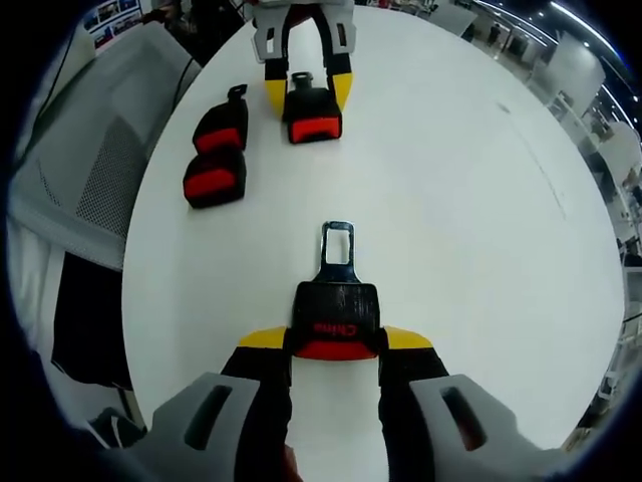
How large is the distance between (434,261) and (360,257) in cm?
6.0

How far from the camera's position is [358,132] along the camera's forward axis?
20.3 cm

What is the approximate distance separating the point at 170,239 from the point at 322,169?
0.15 m

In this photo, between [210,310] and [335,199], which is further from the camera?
[335,199]

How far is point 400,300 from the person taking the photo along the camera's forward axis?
139mm

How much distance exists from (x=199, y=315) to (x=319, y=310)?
0.09 m

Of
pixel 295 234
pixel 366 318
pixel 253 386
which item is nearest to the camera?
pixel 253 386

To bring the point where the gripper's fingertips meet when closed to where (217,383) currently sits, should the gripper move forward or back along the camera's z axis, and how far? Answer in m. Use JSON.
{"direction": "back", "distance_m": 0.071}

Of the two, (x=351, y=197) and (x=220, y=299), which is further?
(x=351, y=197)

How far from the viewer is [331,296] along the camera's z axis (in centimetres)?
12.5

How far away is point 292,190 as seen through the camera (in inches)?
6.68

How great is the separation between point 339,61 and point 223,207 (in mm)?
181

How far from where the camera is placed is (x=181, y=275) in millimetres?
138

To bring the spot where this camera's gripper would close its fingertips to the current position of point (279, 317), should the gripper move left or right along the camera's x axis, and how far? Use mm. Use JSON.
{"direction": "left", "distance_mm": 35}

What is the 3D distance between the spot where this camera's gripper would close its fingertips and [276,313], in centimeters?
4.1

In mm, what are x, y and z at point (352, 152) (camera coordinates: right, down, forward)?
(25, -86, 190)

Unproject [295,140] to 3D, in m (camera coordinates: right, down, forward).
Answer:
(-0.029, -0.095, 0.181)

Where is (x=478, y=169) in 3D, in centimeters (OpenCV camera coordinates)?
(18.4, -8.8, 19.8)

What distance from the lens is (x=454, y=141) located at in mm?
214

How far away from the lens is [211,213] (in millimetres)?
159

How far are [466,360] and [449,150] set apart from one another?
0.727ft

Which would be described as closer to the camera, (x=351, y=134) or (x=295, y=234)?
(x=295, y=234)

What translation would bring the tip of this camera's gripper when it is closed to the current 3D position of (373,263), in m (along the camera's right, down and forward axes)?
(0.029, -0.047, 0.023)

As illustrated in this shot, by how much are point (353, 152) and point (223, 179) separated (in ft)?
0.40

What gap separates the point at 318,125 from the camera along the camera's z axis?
17.2 centimetres

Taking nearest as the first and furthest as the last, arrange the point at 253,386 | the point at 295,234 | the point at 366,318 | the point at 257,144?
the point at 253,386 < the point at 366,318 < the point at 295,234 < the point at 257,144

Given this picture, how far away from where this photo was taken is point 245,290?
137 millimetres
